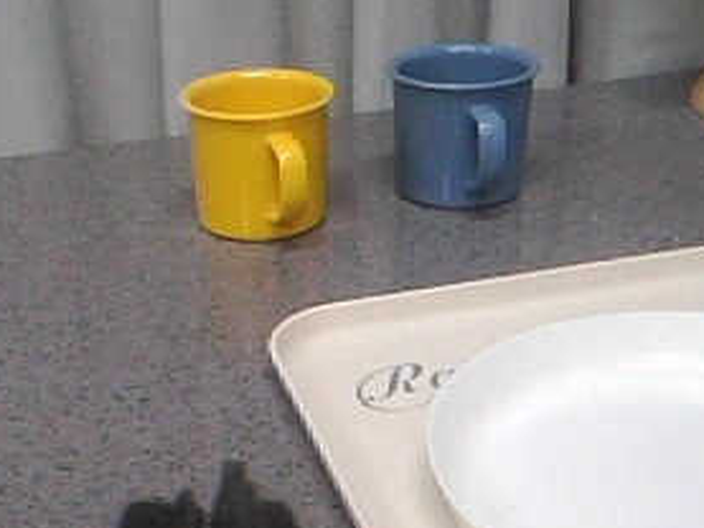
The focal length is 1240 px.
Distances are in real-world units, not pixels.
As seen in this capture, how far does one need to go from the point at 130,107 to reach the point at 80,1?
75mm

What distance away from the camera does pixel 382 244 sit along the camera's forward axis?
0.628 metres

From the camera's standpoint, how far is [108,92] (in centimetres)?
78.4

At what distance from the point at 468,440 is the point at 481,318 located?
104mm

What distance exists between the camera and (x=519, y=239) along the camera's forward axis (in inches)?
24.88

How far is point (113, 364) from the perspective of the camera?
51.6cm

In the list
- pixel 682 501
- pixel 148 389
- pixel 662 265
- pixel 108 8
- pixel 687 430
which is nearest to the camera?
pixel 682 501

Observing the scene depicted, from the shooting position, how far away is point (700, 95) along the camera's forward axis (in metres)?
0.812

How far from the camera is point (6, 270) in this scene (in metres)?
0.605

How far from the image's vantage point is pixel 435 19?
2.713 ft

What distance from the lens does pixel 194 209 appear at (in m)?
0.674

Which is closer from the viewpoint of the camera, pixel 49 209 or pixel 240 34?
pixel 49 209

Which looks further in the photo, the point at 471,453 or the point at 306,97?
the point at 306,97

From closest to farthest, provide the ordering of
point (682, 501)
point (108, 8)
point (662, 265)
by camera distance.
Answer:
1. point (682, 501)
2. point (662, 265)
3. point (108, 8)

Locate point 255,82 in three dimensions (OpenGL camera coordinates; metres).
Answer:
(-0.051, 0.095, -0.657)

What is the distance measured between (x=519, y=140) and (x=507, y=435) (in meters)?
0.237

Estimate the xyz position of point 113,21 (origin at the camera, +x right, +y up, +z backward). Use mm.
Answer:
(-148, 151, -769)

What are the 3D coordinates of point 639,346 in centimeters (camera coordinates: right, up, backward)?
(11.1, -3.2, -50.2)

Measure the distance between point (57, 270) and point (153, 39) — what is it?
22.9 centimetres

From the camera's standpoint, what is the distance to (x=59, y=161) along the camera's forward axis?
29.60 inches

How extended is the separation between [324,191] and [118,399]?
195mm

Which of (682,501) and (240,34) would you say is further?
(240,34)

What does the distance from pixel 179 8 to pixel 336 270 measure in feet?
0.823
